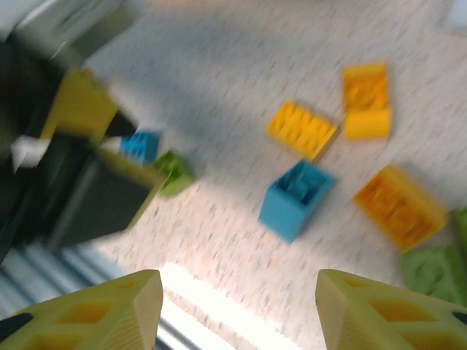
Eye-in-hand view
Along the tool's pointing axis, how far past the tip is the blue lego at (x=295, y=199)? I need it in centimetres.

10.3cm in the pointing direction.

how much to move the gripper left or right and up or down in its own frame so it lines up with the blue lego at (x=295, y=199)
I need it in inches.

Go 1.6in right and 1.1in down.

